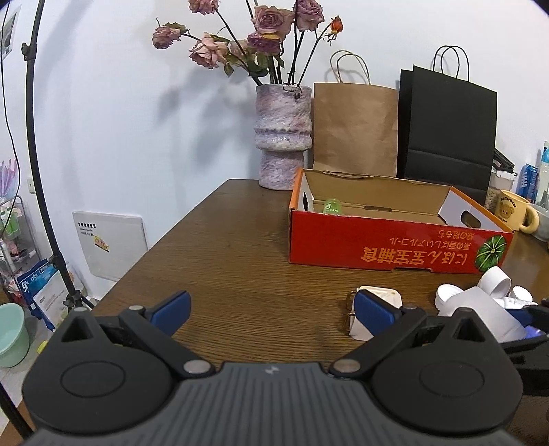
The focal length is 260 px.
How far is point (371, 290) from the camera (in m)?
0.22
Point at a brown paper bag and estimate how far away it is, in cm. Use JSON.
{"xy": [355, 126], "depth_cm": 53.7}
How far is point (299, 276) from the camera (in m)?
0.29
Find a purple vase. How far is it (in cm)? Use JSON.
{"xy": [283, 107], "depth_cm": 48.9}
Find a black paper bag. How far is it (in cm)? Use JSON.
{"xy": [446, 115], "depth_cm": 44.1}
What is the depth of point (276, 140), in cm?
51.9
